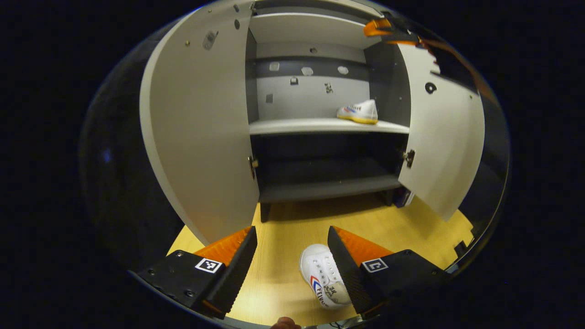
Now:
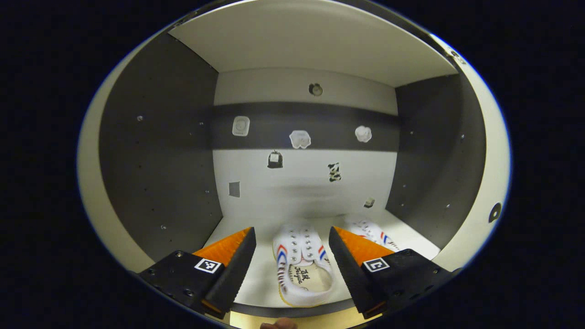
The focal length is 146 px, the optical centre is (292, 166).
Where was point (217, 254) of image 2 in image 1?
on the gripper
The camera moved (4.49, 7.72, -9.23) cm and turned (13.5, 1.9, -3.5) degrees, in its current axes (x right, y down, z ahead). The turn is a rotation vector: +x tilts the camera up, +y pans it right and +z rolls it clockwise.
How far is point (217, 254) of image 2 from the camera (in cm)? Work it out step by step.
In image 1: it moves with the camera, so can't triangulate
Estimated depth ≈ 8.3 cm
